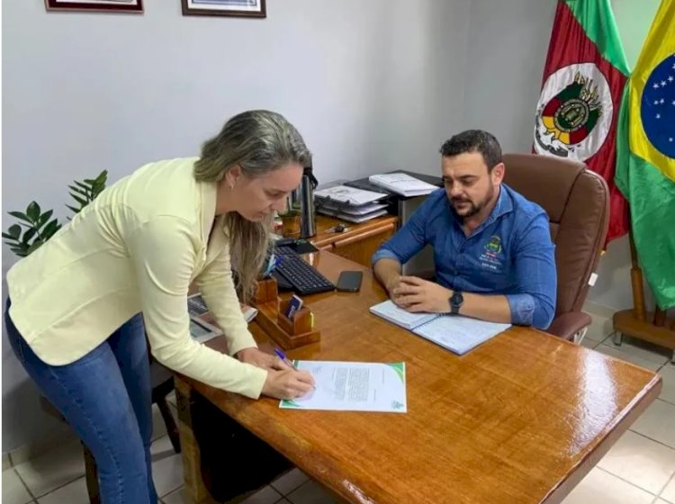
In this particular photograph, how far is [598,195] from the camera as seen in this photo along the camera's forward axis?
1796 mm

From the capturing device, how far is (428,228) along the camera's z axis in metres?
1.95

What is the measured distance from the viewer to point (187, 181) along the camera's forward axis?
1118 millimetres

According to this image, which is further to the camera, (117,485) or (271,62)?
(271,62)

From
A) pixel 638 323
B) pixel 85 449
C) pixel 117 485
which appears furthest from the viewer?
pixel 638 323

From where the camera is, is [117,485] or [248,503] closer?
[117,485]

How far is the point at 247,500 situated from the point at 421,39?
7.95ft

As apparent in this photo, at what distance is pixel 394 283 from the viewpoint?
1.66 metres

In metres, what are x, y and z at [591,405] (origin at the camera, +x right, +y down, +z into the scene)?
(0.53, 0.32, 1.14)

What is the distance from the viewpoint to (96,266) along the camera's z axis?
1.18 m

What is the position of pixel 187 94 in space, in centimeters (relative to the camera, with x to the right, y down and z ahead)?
(-59, -62, 218)

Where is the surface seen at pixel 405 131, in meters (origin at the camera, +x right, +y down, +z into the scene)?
(0.38, -0.68, 3.10)

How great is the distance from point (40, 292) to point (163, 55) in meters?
1.21

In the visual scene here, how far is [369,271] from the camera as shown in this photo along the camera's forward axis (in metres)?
1.84

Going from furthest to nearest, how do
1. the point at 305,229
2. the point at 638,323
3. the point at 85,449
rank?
the point at 638,323 > the point at 305,229 > the point at 85,449

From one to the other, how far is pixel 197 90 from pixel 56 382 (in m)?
1.36

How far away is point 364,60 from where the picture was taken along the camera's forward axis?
2.75 m

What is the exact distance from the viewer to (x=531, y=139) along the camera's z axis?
316cm

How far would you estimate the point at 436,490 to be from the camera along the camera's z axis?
929 millimetres

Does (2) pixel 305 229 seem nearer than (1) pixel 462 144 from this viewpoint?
No

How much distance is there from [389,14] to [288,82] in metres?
0.72

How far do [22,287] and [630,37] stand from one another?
2821 mm

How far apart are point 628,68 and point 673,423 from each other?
1591mm
